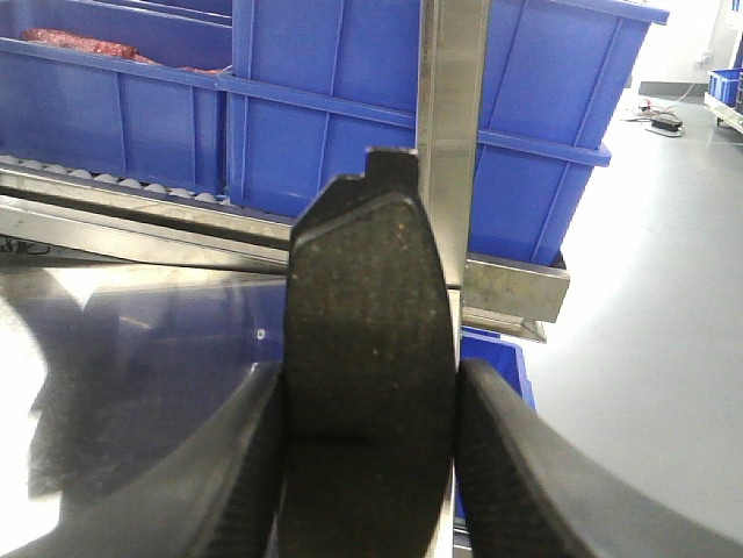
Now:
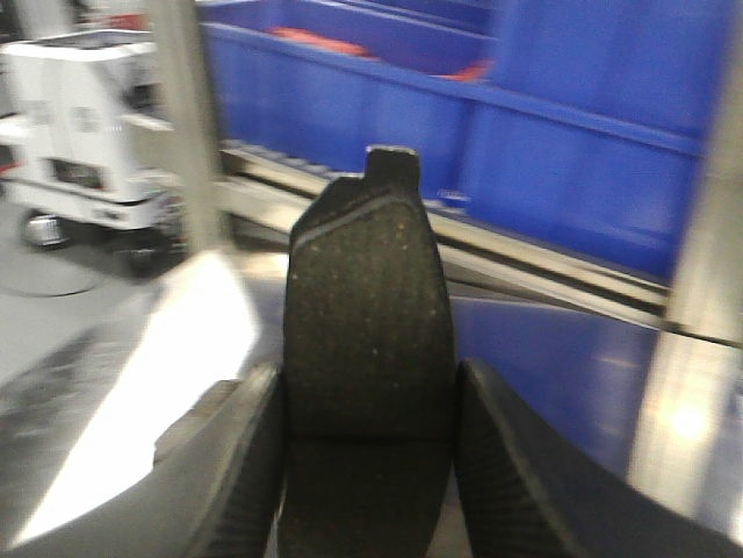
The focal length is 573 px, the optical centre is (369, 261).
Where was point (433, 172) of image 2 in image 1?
[202, 165]
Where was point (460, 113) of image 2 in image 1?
[218, 105]
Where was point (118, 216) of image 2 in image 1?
out of view
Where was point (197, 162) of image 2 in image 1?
out of view
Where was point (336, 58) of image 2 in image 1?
[76, 57]
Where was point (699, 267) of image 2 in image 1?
hidden
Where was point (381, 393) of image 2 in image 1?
moved
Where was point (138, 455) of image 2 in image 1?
out of view
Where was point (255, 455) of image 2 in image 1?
on the gripper
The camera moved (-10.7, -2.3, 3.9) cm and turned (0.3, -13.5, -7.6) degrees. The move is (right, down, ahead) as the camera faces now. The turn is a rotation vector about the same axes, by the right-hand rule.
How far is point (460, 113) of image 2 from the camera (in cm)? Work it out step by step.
Match in image 1: (218, 105)
Lens distortion: small
Corrected for the turn = (218, 105) rotated by (-0.3, 13.5, 7.6) degrees = (377, 103)
Disparity in x = 377 - 460 = -83 px
Pixels from centre = 377 - 369 = 8 px
Depth = (focal length × move right - pixels from centre × move ahead) / disparity = (573 × (-10.7) - 8 × 3.9) / (-83) = (-6131.1 - 31.2) / (-83) = -6162.3 / (-83) = 74.2 cm
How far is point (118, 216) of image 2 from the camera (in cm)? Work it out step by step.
Match in image 1: out of view, so can't triangulate
Depth ≈ 215.1 cm
